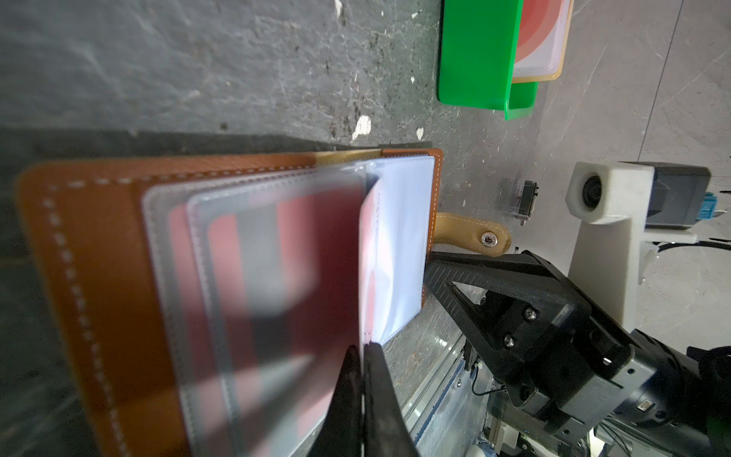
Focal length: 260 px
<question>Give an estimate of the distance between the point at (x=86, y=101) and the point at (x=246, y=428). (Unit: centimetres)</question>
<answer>8.8 centimeters or so.</answer>
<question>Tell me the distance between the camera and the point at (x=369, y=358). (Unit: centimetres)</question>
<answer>The camera is 8.3 centimeters from the point at (x=369, y=358).</answer>
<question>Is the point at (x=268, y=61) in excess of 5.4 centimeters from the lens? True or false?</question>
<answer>true</answer>
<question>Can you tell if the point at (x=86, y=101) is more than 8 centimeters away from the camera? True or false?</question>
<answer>false</answer>
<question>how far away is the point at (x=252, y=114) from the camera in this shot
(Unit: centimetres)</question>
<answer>Approximately 7.1 centimeters.</answer>
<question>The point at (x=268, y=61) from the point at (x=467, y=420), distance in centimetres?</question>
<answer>Estimated: 62.4 centimeters.</answer>
